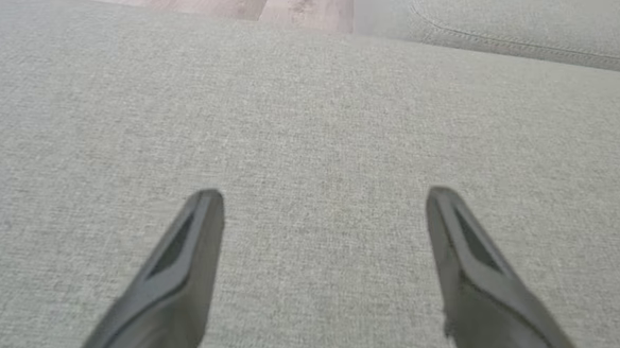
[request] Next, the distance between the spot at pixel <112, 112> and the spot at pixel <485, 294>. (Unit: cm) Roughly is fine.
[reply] 24 cm
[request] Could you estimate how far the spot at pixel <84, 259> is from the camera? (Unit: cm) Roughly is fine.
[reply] 20 cm
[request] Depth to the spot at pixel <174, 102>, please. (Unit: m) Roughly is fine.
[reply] 0.29 m
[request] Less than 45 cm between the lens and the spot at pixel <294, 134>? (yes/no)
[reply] Yes
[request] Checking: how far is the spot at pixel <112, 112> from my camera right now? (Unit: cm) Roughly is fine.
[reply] 28 cm
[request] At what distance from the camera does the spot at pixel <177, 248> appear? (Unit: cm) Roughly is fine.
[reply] 9 cm
